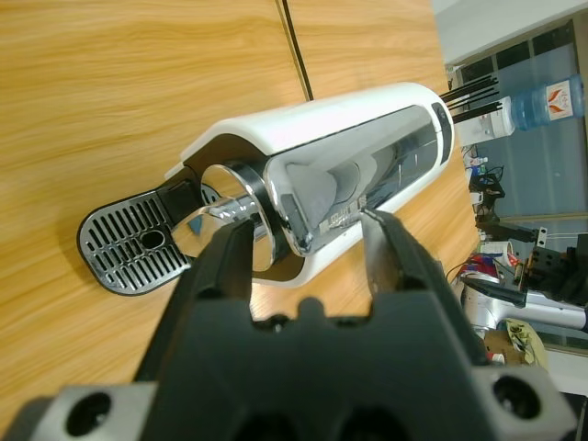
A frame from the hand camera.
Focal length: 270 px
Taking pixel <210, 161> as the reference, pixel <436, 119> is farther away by 4.4 centimeters.
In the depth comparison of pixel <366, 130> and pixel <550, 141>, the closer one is pixel <366, 130>.
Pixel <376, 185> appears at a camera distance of 16.8 centimeters.
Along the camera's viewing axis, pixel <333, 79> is 46.4 centimeters out.
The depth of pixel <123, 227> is 23.9 centimeters.
